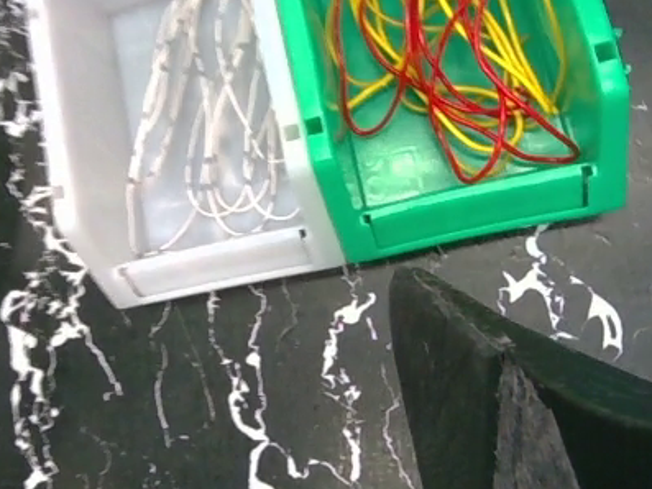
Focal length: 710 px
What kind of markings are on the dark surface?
It has irregular, jagged white streaks and patches running across it.
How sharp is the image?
It is somewhat soft and grainy, with fine details slightly blurred.
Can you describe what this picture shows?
A white bin holding pale cords and a green bin holding red and yellow cords sit side by side on a dark, marked surface, with dark gripper fingers at the lower right.
Where along the depth axis is the green bin at column 495, row 215, counting from the camera? I need it in cm. Leave out the unit.
32.2
Depth check: which is nearer the camera, pixel column 33, row 276 or the white bin at column 76, row 76?
white bin at column 76, row 76
